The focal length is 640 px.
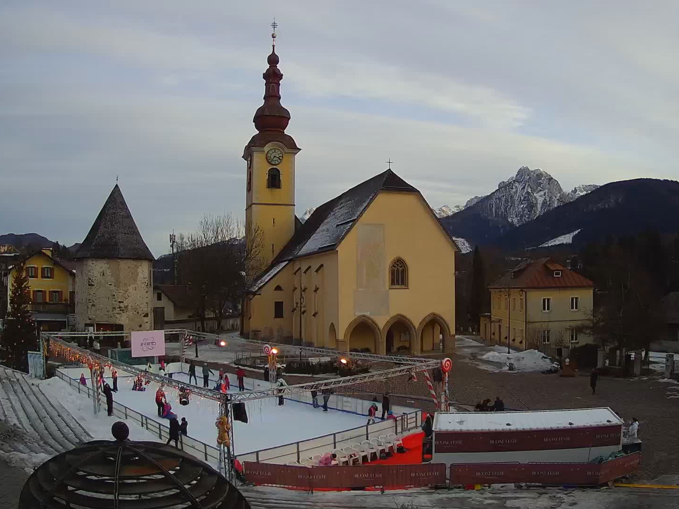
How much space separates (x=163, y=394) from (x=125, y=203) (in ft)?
74.1

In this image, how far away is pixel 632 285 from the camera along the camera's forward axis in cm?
3754

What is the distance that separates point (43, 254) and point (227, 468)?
1738 inches

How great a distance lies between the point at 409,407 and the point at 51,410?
12334 mm

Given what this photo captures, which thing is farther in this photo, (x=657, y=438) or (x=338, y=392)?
(x=338, y=392)

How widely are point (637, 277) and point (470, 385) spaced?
59.5ft

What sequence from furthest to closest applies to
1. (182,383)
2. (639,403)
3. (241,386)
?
(241,386) → (639,403) → (182,383)

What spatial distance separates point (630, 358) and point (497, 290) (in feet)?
57.5

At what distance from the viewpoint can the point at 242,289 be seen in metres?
54.8

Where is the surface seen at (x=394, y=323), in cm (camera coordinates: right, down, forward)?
(339, 423, 3925)

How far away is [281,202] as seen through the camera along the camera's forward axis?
179ft

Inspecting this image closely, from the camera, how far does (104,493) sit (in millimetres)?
3881

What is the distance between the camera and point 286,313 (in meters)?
47.8

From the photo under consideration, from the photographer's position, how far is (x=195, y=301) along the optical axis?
57392 millimetres

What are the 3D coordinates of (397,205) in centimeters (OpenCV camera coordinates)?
(353, -298, 3896)

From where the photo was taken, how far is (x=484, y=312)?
62.1 m

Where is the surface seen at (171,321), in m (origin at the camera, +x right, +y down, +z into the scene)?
(-16.38, 6.52, 63.76)

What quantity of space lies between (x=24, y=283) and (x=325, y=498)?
26.0 metres

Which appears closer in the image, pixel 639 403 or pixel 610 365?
pixel 639 403

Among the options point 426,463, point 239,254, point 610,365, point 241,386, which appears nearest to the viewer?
point 426,463

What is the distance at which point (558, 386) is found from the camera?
89.3 ft

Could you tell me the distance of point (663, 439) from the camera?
17.3 meters

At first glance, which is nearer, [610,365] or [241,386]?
[241,386]
